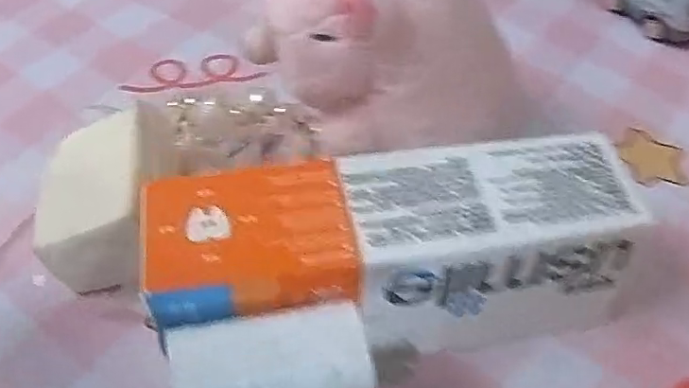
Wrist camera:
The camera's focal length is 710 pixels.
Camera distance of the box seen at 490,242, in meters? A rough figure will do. 0.19 m.
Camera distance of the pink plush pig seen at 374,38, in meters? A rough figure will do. 0.21 m.
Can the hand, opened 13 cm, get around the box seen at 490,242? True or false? true
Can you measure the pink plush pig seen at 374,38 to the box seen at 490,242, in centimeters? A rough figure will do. Somewhere around 7 cm.
